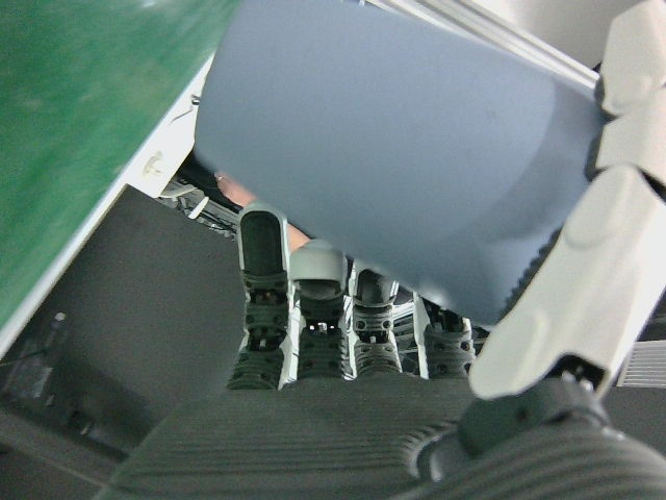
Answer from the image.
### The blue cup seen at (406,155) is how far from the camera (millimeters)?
Depth: 98 mm.

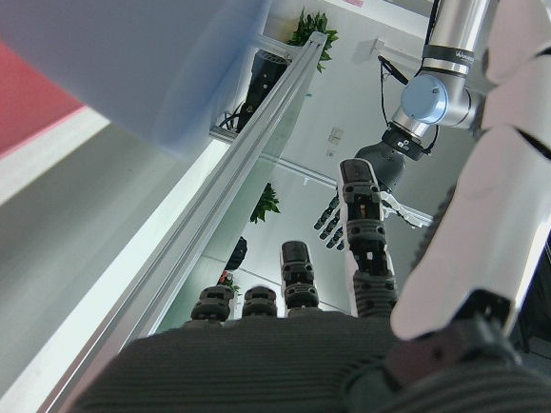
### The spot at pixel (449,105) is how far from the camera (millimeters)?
Depth: 732 mm.

